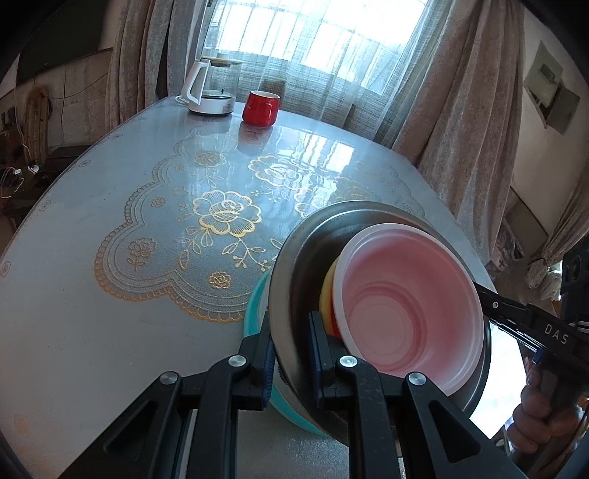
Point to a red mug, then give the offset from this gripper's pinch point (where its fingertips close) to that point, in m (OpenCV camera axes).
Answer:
(260, 107), offset (-0.079, -0.398, 0.330)

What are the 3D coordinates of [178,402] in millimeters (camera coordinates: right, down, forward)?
(-38, 49, 57)

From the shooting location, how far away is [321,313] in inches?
4.18

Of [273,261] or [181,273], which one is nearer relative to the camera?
[181,273]

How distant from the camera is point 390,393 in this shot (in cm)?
6.2

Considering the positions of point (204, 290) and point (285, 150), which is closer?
point (204, 290)

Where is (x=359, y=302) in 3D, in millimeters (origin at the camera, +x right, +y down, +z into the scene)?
(47, 32, 154)

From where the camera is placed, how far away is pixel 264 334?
9.5 centimetres

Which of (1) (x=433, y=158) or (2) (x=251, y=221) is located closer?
(2) (x=251, y=221)

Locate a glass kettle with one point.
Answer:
[212,86]

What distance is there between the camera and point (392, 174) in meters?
0.580

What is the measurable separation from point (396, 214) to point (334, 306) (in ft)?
0.346

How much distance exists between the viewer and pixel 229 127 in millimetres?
462

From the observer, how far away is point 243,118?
49.6 cm

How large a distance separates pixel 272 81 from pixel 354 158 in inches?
25.77

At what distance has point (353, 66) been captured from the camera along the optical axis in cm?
72.9

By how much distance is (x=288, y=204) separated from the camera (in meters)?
0.325

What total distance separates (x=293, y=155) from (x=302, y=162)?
30 mm

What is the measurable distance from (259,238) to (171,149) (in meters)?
0.262
